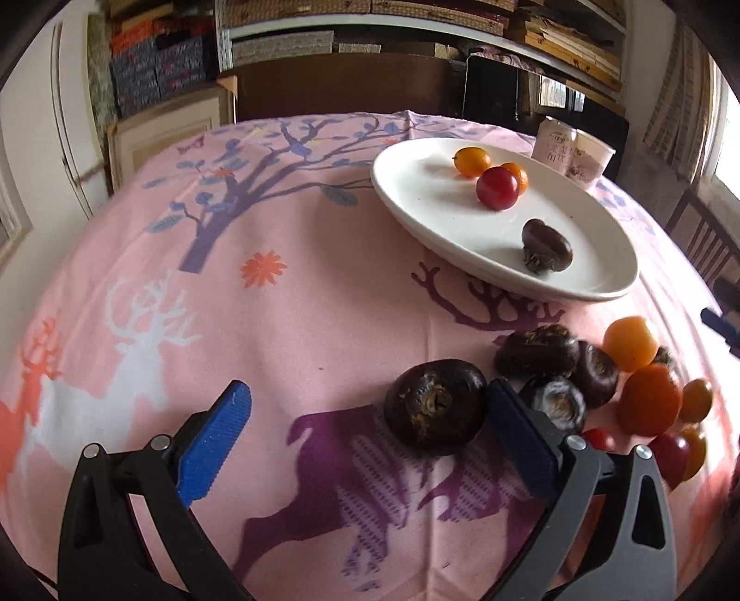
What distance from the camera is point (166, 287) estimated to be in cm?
16.7

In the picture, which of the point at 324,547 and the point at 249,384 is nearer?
the point at 324,547

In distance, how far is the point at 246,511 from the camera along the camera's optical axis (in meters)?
0.089

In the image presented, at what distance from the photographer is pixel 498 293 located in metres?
0.172

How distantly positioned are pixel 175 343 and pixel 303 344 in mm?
80

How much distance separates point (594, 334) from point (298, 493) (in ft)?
0.675

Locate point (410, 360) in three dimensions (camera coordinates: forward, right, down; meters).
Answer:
(0.141, 0.023, 0.028)

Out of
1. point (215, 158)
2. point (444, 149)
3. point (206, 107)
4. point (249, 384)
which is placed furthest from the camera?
point (206, 107)

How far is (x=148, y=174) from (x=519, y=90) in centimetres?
269.1

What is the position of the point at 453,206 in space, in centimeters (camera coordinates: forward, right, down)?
(22.9, 7.6, -8.5)

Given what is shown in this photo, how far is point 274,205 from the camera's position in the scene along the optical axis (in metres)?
0.231

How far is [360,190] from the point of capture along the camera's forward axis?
0.831ft

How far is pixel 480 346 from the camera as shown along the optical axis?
0.147m

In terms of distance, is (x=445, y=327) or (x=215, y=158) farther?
(x=215, y=158)

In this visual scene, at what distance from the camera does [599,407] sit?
0.119 metres

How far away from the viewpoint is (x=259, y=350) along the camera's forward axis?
141 millimetres

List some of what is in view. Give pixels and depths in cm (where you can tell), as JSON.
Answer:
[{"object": "dark chestnut-like fruit", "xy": [546, 252], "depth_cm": 15.5}, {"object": "white plate", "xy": [435, 204], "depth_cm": 23.0}, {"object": "wooden chair", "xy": [708, 241]}, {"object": "pink patterned cloth", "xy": [287, 324], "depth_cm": 15.3}, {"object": "red plum", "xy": [497, 188], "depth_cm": 21.3}, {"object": "large dark fruit", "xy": [435, 407], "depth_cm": 9.4}]

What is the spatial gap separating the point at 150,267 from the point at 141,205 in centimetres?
14.2
